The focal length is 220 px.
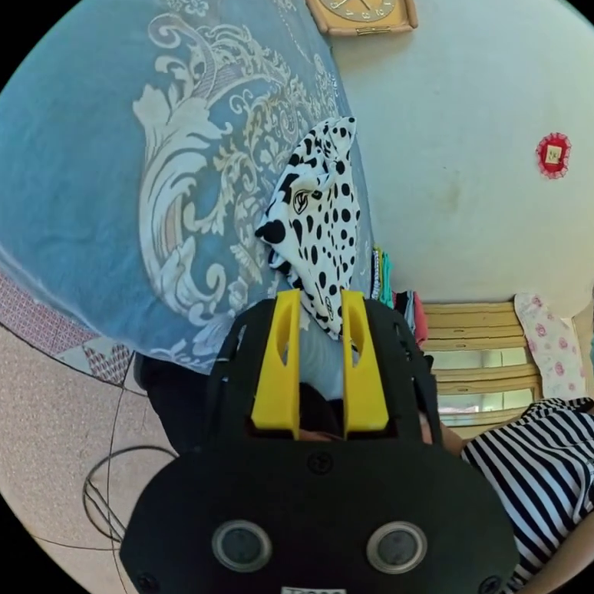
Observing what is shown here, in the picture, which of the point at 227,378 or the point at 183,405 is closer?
the point at 227,378

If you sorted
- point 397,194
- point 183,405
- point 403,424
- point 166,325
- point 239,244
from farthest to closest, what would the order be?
point 397,194 > point 183,405 > point 239,244 > point 166,325 > point 403,424

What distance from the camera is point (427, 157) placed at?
77.4 cm

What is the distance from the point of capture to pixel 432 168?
0.809 m

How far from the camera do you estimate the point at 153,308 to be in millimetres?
109

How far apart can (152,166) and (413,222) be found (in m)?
1.328

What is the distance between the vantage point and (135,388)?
0.570m

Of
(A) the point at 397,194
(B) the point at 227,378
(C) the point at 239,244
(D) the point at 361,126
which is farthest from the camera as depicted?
(A) the point at 397,194

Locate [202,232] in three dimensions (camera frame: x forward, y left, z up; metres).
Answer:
(0.128, 0.060, 0.040)

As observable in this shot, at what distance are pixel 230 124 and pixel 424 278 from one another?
67.83 inches

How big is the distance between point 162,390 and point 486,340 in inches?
82.25

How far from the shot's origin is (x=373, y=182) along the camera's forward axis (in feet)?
3.206

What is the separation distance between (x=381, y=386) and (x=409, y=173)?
115.1 centimetres

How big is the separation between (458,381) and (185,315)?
2.203 meters

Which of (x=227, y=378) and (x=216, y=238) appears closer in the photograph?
(x=227, y=378)

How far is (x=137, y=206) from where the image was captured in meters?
0.087

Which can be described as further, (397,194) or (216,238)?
(397,194)

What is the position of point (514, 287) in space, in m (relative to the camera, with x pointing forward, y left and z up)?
(1.276, -1.881, 0.101)

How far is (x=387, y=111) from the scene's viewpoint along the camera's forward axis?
65.5 centimetres

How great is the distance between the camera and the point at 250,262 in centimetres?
17.3

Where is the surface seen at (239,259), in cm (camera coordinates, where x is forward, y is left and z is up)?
(16.0, 4.4, 2.9)

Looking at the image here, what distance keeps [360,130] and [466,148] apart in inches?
19.96

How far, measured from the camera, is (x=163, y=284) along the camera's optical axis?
0.108 metres
